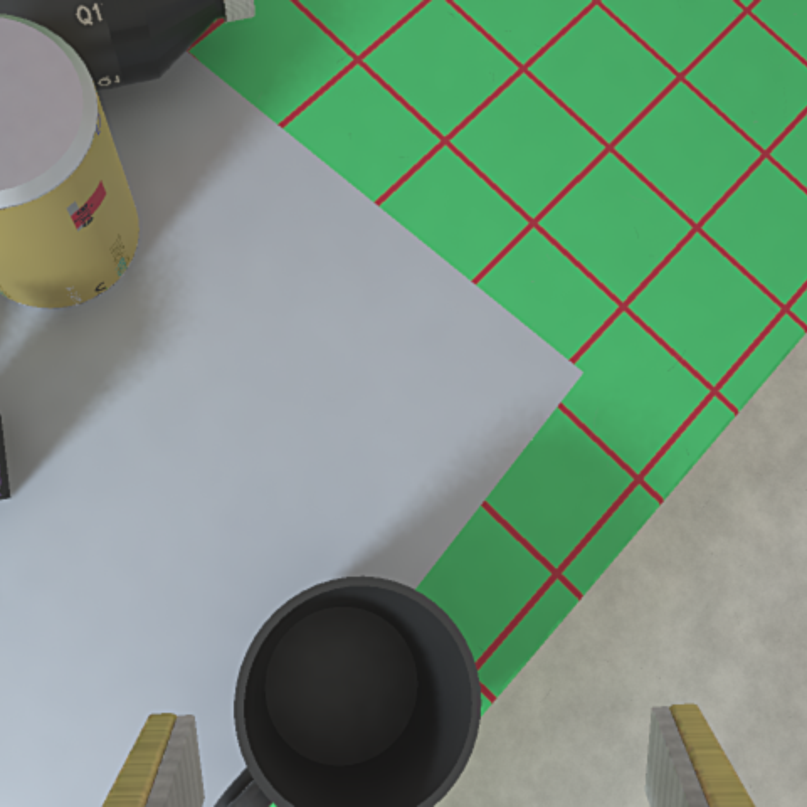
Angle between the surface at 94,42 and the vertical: 32°
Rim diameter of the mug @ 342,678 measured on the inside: 0.075 m
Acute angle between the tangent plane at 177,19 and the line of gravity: 26°
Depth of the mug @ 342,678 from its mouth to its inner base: 0.083 m
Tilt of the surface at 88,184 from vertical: 0°
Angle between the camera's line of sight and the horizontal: 75°
